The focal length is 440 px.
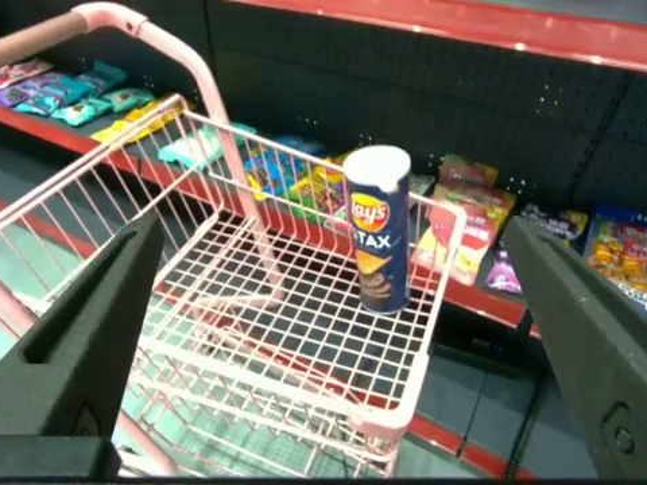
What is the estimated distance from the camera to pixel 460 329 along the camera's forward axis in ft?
3.546

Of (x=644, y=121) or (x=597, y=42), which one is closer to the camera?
(x=597, y=42)

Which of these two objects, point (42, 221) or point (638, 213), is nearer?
point (638, 213)

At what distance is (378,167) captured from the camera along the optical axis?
1.492ft

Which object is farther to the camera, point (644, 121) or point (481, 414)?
point (481, 414)

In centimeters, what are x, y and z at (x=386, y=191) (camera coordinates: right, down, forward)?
(6.3, -5.0, 44.3)

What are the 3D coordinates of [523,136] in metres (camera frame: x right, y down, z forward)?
(0.380, -0.199, 0.844)

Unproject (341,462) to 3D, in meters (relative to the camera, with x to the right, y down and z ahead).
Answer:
(0.043, 0.506, 0.988)

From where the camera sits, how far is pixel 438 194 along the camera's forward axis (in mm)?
899

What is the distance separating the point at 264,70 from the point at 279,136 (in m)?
0.154

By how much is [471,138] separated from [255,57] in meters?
0.517

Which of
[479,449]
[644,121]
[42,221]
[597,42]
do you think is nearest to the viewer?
[597,42]

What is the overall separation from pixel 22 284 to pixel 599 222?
5.707 feet

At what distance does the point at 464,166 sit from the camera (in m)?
0.930

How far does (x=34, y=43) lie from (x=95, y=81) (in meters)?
0.815

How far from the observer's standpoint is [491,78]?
2.653 feet

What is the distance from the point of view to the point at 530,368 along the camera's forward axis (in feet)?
3.356

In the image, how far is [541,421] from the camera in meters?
0.975

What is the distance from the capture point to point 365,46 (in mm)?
879

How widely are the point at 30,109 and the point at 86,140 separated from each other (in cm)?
25.7

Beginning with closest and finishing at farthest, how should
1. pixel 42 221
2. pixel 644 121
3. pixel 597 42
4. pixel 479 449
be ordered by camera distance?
pixel 597 42 → pixel 644 121 → pixel 479 449 → pixel 42 221

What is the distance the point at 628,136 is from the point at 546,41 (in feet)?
1.319

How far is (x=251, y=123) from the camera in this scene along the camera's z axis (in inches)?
44.33
